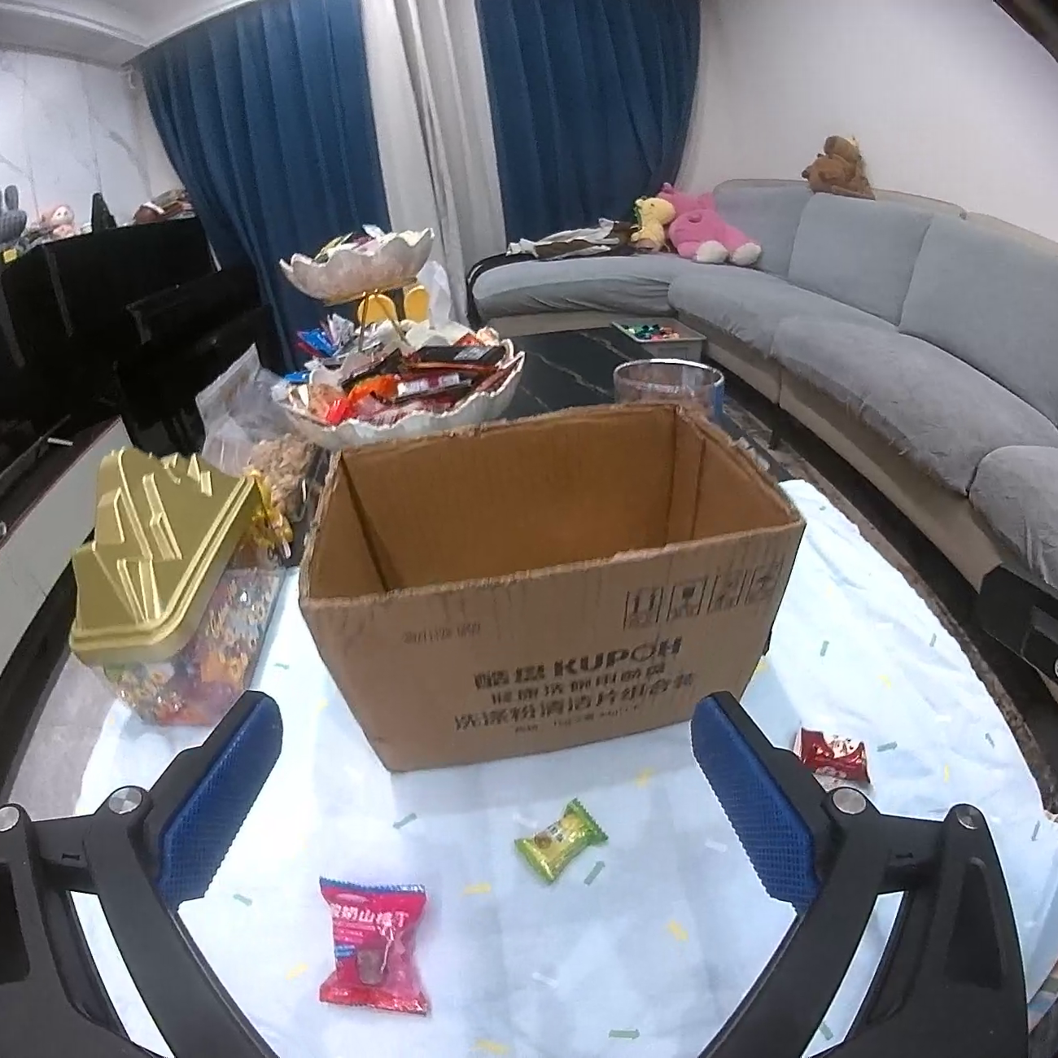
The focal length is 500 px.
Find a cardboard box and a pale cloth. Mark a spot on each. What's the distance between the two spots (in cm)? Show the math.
Cardboard box: at (541, 603), depth: about 20.2 cm
Pale cloth: at (460, 823), depth: about 25.9 cm
Offset across the image: about 14.0 cm
Depth offset = 25.9 - 20.2 = 5.7 cm
Total distance = sqrt(offset across the image^2 + depth offset^2) = sqrt(14.0^2 + 5.7^2) = 15.1 cm
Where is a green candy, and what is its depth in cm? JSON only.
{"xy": [561, 839], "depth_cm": 23.3}
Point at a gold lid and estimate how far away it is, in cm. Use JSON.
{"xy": [163, 554], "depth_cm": 30.2}
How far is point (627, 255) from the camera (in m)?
1.886
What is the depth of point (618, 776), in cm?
26.9
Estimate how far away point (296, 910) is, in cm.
21.8
